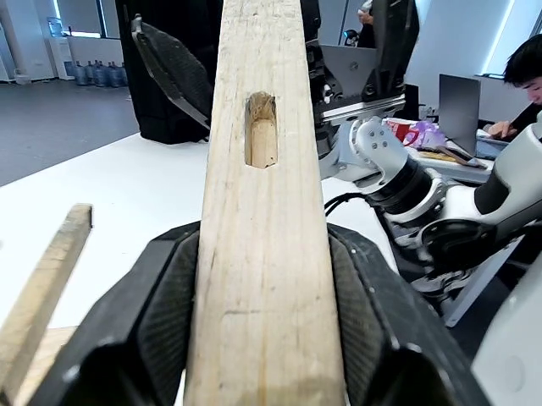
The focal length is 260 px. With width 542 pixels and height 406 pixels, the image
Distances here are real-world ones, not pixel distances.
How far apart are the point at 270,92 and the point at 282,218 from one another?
0.174 ft

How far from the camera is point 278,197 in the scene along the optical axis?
81 millimetres

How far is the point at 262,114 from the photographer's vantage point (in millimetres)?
102

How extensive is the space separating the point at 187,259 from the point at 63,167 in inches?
25.32

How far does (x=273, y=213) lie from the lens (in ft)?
0.258

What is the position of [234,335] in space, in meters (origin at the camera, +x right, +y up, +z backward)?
(-0.009, -0.030, -0.065)

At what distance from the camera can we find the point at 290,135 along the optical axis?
91 mm

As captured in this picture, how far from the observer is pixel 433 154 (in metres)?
0.852

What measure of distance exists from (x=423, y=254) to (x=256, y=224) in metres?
0.274

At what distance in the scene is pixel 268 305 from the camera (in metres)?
0.067

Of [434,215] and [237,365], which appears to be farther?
[434,215]

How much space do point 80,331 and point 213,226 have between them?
0.127 ft

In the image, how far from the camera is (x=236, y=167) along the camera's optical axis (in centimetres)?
8.6

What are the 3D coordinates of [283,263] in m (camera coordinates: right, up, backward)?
(0.004, -0.013, -0.072)

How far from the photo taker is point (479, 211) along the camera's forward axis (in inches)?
9.99

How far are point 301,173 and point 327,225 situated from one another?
1.9 centimetres

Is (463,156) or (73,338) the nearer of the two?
(73,338)

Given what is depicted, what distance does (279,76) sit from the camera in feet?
0.337

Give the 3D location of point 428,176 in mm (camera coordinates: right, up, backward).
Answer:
(167, 42, -272)

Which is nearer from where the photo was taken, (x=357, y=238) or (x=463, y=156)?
(x=357, y=238)

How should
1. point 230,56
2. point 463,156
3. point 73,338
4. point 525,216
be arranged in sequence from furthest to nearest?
point 463,156 → point 525,216 → point 230,56 → point 73,338

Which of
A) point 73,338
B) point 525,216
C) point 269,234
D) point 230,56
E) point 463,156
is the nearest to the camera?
point 73,338

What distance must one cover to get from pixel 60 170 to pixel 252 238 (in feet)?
2.095
